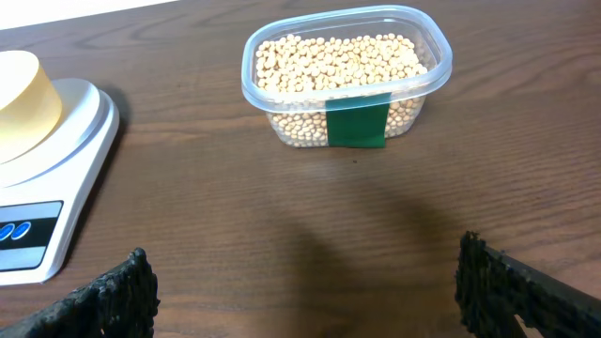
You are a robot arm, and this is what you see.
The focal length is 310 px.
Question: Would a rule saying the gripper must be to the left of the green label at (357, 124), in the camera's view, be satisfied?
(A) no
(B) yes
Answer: B

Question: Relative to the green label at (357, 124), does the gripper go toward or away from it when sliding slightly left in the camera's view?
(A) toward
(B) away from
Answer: B

